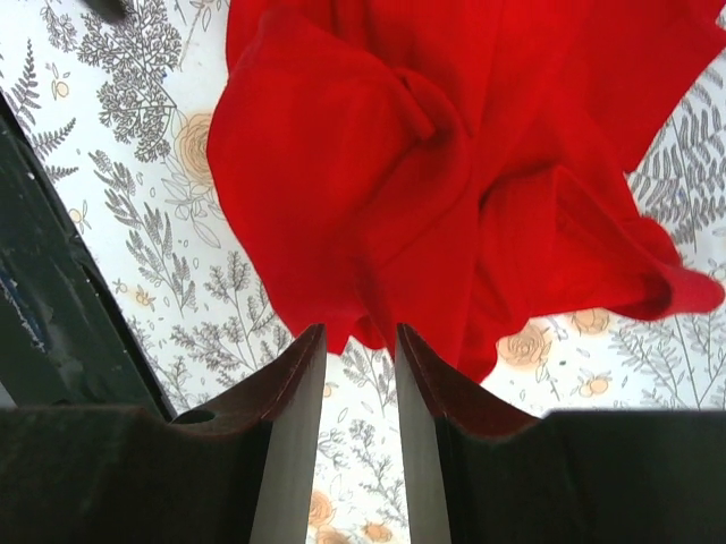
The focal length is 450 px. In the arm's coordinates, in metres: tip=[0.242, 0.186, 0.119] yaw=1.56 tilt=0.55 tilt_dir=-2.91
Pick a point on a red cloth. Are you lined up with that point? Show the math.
Red cloth: pixel (420, 158)
Where the gripper would land: (366, 314)
Gap right in the picture ≈ 0.017 m
Gap up in the picture ≈ 0.055 m
Picture right, in the arm's axes = (cos(yaw), sin(yaw)) = (cos(1.56), sin(1.56)) = (0.011, 1.000)
Picture up, in the arm's axes = (-sin(yaw), cos(yaw)) = (-1.000, 0.011)
Move = gap right * picture right + gap up * picture up = 0.017 * (0.011, 1.000) + 0.055 * (-1.000, 0.011) = (-0.055, 0.018) m
Target = tip + move = (0.242, 0.186) + (-0.055, 0.018) = (0.187, 0.204) m
Length of the move = sqrt((-0.055)^2 + 0.018^2) = 0.058 m
Lined up (within 0.02 m)? 0.058 >= 0.02, so no
